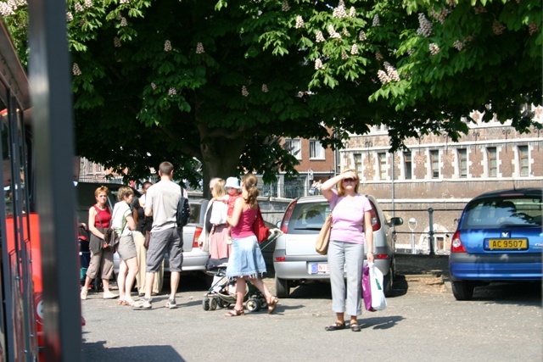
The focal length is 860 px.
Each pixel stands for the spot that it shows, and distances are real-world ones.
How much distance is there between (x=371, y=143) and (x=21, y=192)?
7353cm

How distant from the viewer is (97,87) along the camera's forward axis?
52.3 ft

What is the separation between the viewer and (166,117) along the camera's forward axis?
15250mm

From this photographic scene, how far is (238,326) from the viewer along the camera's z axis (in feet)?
32.0

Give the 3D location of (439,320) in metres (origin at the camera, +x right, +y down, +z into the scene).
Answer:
(1.93, 1.61, 9.91)

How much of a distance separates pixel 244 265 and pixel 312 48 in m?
5.42

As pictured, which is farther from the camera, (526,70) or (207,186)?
(207,186)

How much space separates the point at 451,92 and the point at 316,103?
400 cm

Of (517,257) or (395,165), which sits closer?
(517,257)

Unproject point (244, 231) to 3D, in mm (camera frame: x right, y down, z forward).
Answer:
(-331, 619, 10648)

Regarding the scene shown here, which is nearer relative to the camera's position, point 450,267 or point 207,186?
point 450,267

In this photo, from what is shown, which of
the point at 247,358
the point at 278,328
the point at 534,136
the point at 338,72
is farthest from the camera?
the point at 534,136

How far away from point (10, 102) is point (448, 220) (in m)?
65.7

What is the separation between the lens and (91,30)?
1466 centimetres

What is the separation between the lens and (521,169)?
6606 cm

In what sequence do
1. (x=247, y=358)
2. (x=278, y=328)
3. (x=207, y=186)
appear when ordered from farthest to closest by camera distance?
(x=207, y=186) > (x=278, y=328) > (x=247, y=358)

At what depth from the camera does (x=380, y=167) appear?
77375 mm

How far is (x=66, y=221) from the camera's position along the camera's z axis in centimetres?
147

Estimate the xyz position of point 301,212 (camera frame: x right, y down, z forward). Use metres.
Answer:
(0.45, 0.47, 12.84)

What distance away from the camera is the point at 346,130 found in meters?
19.6

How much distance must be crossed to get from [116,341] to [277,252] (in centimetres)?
410

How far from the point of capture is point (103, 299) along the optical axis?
12828mm

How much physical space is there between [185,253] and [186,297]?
95 centimetres
